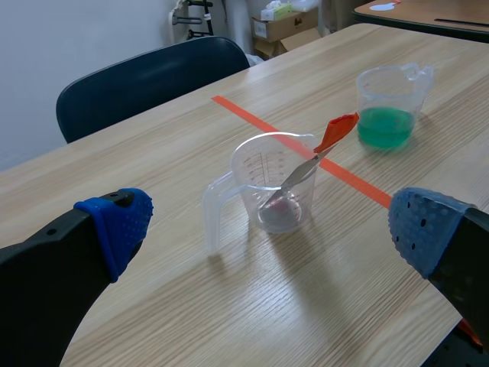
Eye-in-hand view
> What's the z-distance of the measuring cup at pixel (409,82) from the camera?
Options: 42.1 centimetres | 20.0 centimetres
42.1 centimetres
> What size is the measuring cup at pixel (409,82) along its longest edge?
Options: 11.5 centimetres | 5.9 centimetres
11.5 centimetres
